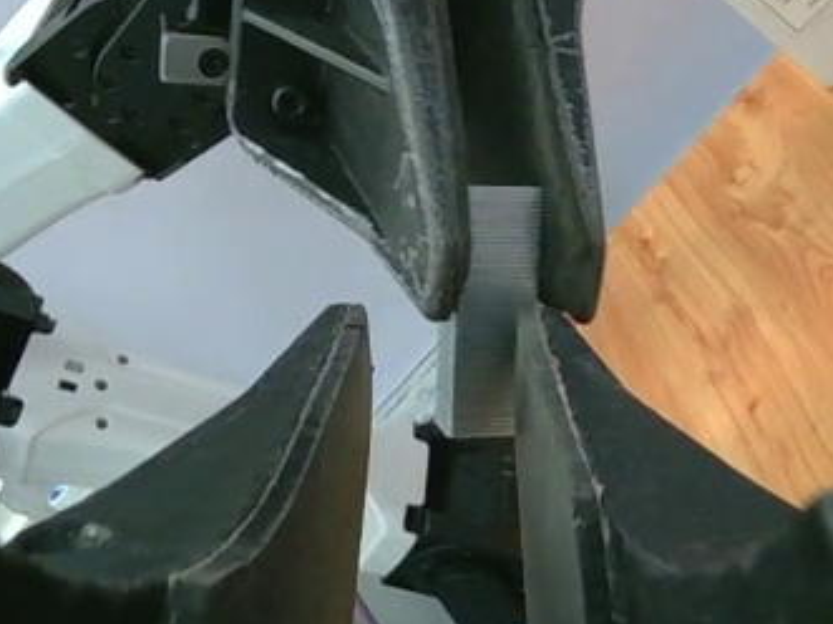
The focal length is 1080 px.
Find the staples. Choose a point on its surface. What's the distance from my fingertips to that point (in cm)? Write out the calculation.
Where the fingertips would meet: at (396, 331), depth ~ 14.9 cm
Staples: at (494, 295), depth ~ 14.8 cm
Forward = object depth - fingertip depth = 14.8 - 14.9 = -0.1 cm
Right of the fingertips ~ 1.3 cm
Down from the fingertips ~ -0.5 cm
Straight-line distance = sqrt(forward**2 + right**2 + down**2) = sqrt((-0.1)**2 + 1.3**2 + (-0.5)**2) = 1.4 cm
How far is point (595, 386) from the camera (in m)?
0.108
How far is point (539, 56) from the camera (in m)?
0.157
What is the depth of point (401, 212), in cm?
15.6
